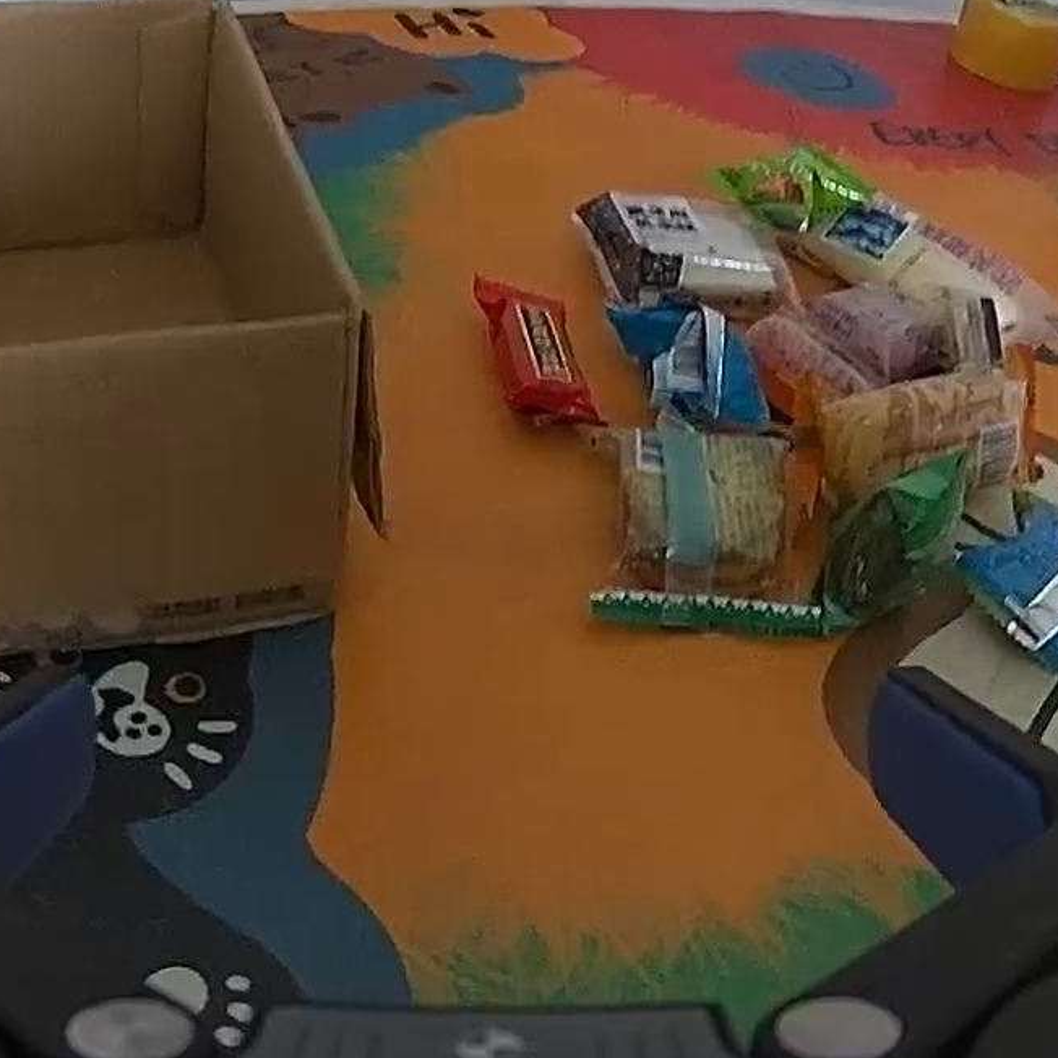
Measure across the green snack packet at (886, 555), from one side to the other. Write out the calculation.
True size: about 4.3 cm
Opposite edges: (869, 618), (912, 468)
Size in pixels = sqrt((912 - 869)^2 + (618 - 468)^2) = 156 px
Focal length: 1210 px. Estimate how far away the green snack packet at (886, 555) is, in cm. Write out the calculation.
Depth = focal length * true size / size in pixels = 1210 * 4.3 / 156 = 33.4 cm
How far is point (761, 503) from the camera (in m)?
0.339
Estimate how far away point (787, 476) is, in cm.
35.5
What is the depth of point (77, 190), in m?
0.410
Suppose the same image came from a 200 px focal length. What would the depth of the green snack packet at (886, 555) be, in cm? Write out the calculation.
Depth = focal length * true size / size in pixels = 200 * 4.3 / 156 = 5.5 cm
